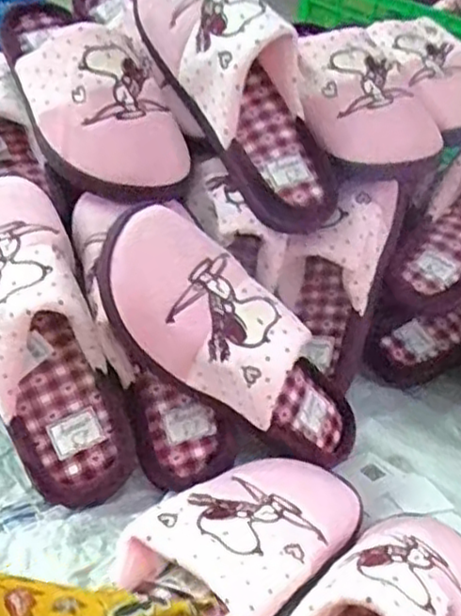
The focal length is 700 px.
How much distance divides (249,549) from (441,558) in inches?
4.47

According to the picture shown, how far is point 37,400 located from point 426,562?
0.919 feet

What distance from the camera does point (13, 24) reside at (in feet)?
2.04

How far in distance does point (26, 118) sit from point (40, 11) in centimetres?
10.5

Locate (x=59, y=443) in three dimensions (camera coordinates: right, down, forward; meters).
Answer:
(-0.119, 0.094, 0.485)

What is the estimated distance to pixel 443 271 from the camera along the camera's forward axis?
59.1 centimetres

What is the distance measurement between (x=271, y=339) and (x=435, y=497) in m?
0.20

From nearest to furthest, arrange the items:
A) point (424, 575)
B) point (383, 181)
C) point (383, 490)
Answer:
point (424, 575) < point (383, 490) < point (383, 181)

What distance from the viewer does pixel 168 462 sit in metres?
0.50

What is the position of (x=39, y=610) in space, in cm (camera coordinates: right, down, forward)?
(-6.6, 10.4, 23.8)

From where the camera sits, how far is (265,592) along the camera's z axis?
1.216ft

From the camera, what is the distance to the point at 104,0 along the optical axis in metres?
0.69

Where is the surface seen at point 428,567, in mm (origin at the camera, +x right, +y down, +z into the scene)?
(112, 147, 387)

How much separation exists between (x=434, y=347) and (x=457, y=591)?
28.4 cm

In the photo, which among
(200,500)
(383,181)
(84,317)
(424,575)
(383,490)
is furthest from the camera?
(383,181)

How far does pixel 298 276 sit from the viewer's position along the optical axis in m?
0.61

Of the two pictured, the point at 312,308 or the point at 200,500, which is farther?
the point at 312,308

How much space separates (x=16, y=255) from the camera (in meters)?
0.48

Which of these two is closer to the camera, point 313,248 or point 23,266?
point 23,266

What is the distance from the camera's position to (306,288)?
0.61m

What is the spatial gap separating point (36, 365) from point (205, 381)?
4.85 inches

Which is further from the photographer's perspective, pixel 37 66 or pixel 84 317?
pixel 37 66

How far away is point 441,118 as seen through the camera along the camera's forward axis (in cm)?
58.8
